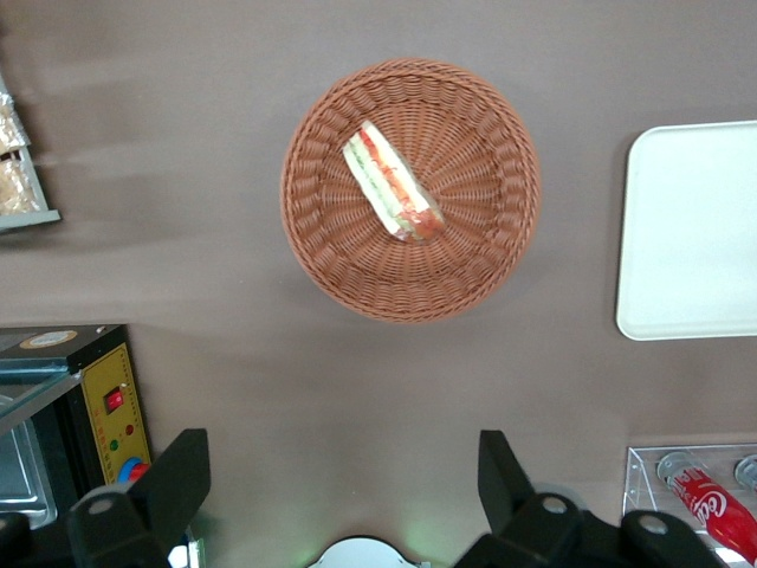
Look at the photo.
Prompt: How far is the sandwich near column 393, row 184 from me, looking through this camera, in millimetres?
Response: 465 mm

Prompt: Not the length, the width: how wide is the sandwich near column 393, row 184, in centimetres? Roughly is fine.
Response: 5 cm

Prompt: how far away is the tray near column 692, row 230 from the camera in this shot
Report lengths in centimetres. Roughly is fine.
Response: 57 cm

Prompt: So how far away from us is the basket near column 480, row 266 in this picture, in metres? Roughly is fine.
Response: 0.56 m

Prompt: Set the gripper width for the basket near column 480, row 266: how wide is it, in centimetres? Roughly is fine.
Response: 29 cm

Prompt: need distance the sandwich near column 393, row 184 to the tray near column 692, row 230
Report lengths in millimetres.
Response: 390 mm

